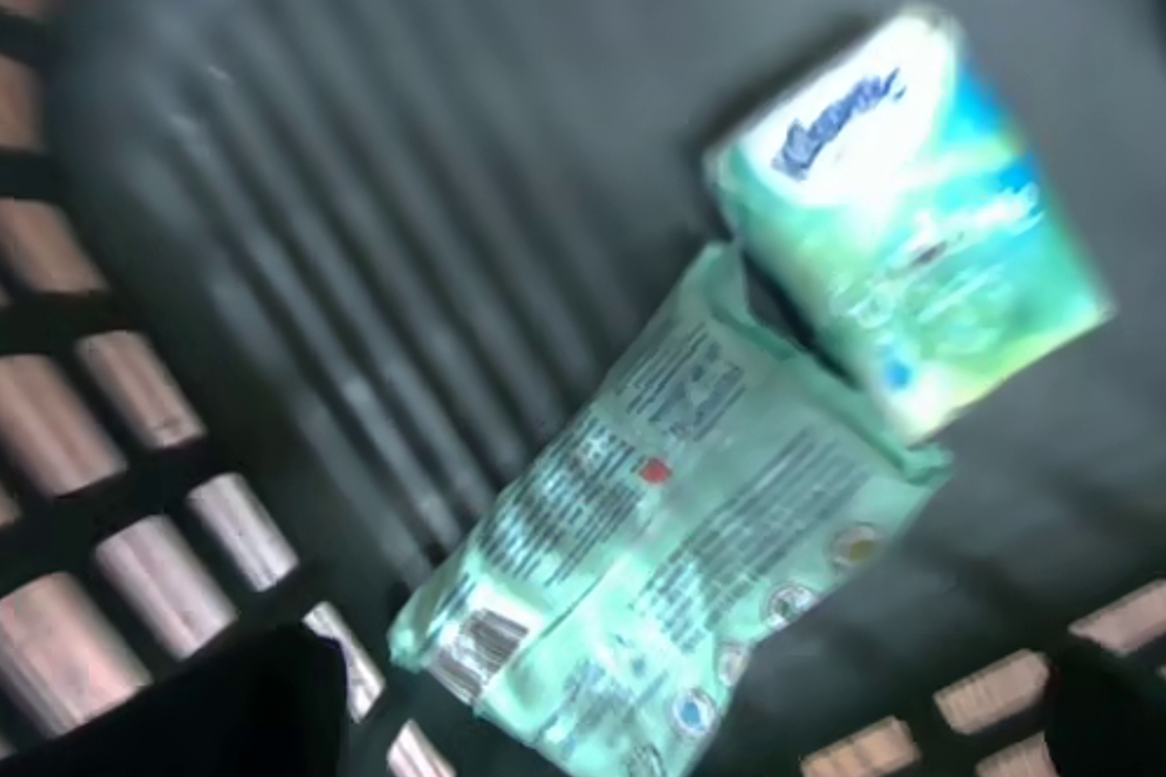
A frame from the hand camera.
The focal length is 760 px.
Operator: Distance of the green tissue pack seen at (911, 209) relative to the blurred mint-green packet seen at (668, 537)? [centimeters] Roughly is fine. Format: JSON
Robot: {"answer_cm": 8}
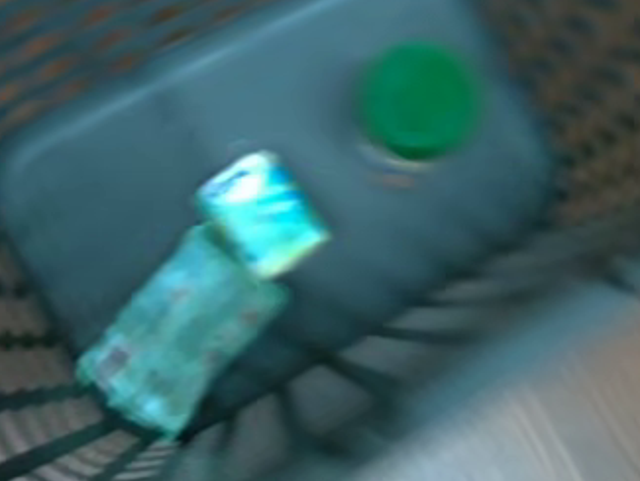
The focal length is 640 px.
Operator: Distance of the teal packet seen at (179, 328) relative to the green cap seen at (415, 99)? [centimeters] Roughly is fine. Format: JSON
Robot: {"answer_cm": 20}
